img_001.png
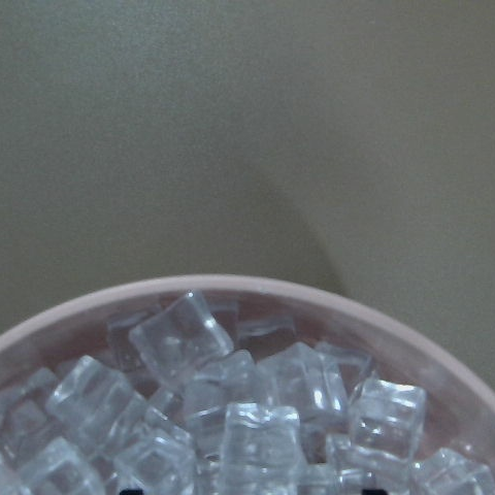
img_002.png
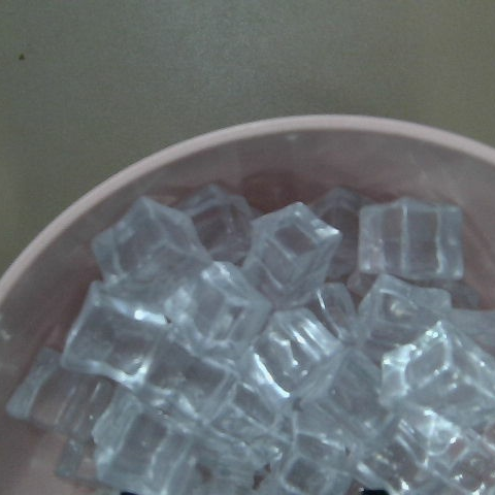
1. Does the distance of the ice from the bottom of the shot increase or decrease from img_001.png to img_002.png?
increase
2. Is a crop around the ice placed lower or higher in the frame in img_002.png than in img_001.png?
higher
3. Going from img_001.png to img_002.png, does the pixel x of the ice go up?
yes
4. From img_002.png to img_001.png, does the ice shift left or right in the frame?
left
